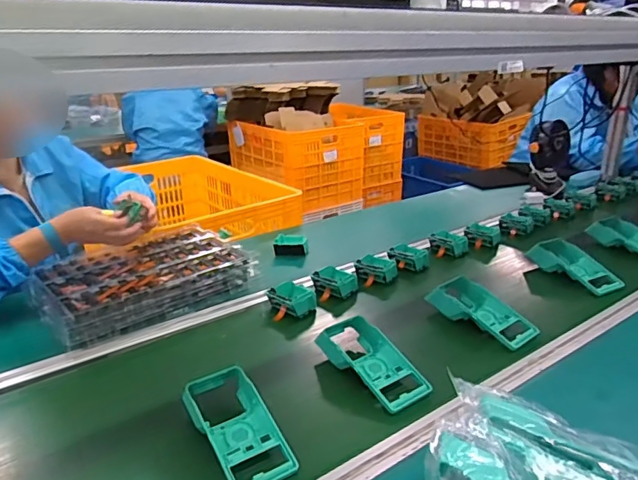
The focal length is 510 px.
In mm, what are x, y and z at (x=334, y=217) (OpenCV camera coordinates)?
(82, -119, 2663)

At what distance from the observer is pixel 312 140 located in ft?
8.334

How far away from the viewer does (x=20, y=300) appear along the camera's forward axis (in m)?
0.980

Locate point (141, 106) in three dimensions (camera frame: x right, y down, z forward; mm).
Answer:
(-887, -665, 2533)

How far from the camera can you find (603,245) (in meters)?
1.258

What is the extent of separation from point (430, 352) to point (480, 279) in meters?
0.313

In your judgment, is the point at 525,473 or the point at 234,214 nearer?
the point at 525,473

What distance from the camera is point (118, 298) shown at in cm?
86.2

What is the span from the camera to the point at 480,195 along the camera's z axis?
186.6 cm

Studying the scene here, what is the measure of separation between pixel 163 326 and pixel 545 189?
129.4cm

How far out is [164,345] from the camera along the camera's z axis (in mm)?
860

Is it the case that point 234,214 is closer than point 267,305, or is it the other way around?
point 267,305

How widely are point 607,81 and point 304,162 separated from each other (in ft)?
4.282

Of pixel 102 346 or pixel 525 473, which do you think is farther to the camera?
pixel 102 346

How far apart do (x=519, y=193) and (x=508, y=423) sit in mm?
1293

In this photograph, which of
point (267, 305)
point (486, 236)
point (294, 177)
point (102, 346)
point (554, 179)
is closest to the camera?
point (102, 346)

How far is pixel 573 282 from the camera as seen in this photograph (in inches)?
41.65

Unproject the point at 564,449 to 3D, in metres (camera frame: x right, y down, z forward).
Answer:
(0.246, 0.210, 0.510)

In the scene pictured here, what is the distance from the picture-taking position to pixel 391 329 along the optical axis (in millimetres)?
982

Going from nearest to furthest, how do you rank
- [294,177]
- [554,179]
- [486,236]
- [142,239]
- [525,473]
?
[525,473]
[142,239]
[486,236]
[554,179]
[294,177]

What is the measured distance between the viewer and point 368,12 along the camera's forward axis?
1.463ft

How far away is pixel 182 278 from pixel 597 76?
1684mm

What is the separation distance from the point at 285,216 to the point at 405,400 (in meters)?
0.818
